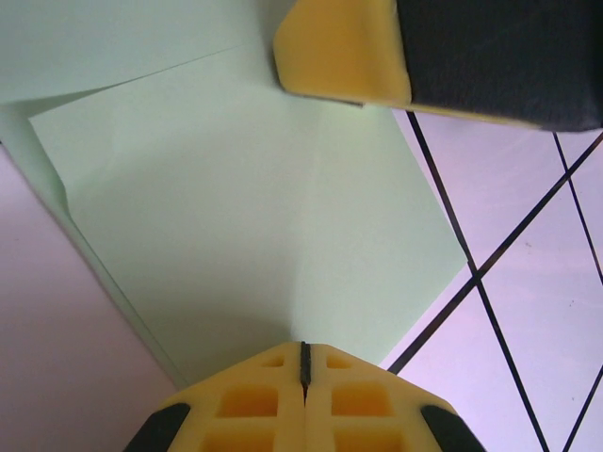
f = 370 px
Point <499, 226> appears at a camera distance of 15.4cm.
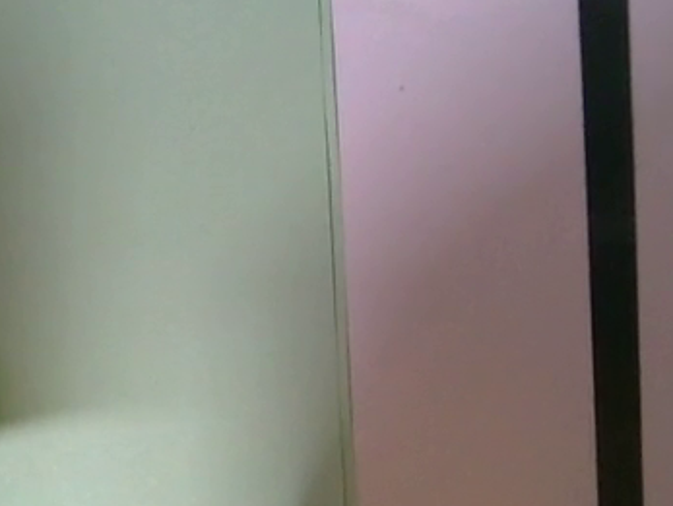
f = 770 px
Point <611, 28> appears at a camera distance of 6.5cm.
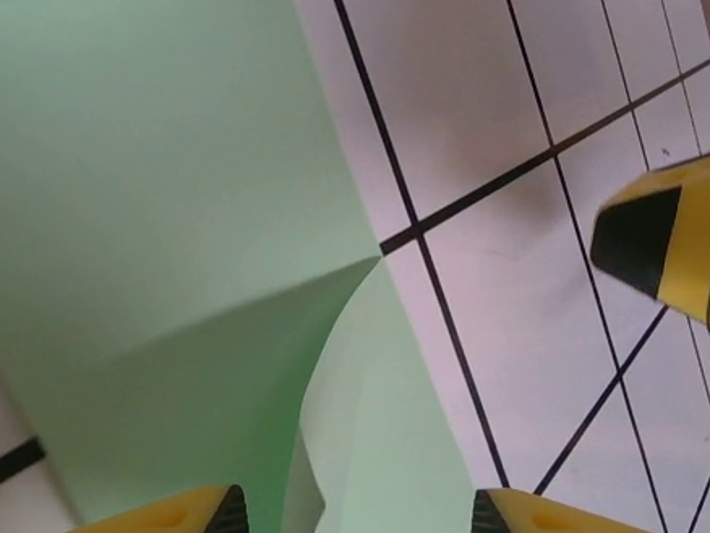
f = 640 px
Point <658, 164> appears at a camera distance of 34.6cm.
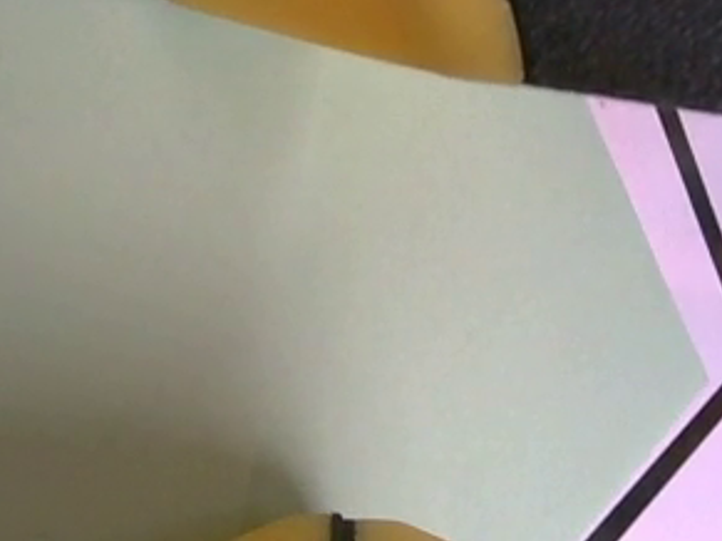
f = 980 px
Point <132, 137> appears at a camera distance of 8.6cm.
